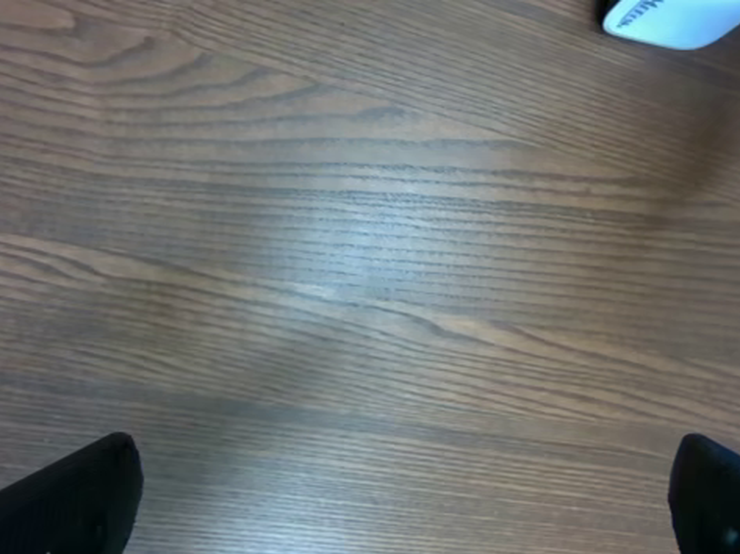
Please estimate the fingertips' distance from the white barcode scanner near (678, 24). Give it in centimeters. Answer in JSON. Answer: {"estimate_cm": 35.9}
